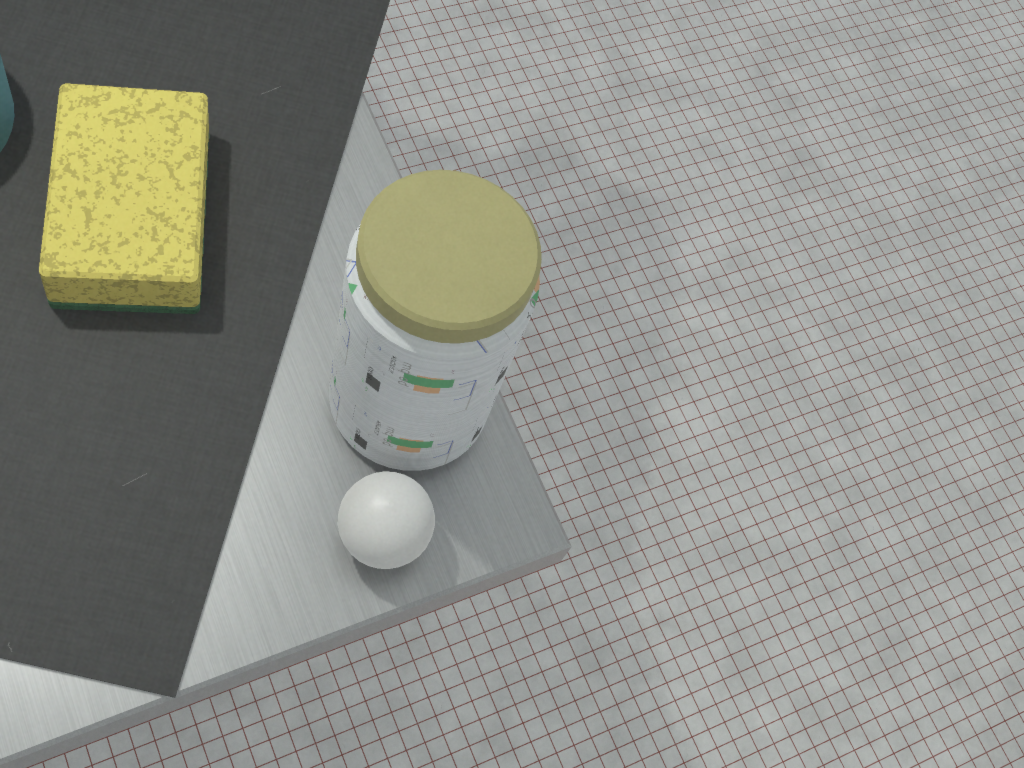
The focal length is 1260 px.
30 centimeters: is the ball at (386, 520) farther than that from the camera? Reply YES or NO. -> YES
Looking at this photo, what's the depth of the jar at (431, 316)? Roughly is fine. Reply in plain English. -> 46 centimeters, roughly.
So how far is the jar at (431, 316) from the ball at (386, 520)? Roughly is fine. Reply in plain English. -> Looks like 11 centimeters.
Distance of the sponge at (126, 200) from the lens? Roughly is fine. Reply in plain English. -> Depth: 58 centimeters.
